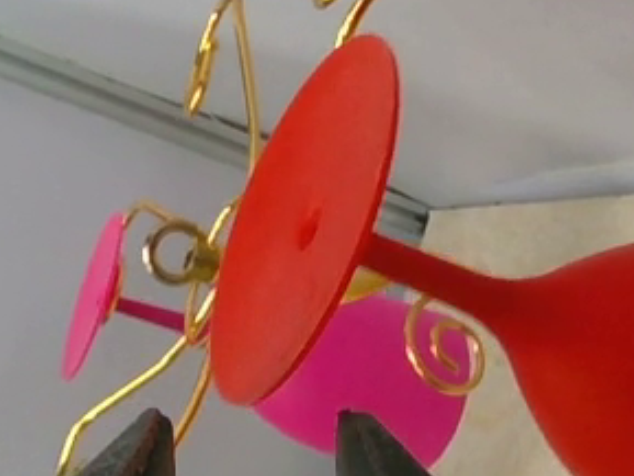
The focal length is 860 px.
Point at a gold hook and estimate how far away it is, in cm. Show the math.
Location: (424, 356)
Edge pixels: (408, 315), (478, 384)
Size in pixels = sqrt((478 - 408)**2 + (384 - 315)**2) = 98 px
True size ~ 3.8 cm
Depth = focal length * true size / size in pixels = 860 * 3.8 / 98 = 33.3 cm
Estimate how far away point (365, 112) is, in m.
0.15
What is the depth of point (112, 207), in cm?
83.7
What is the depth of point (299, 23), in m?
0.55
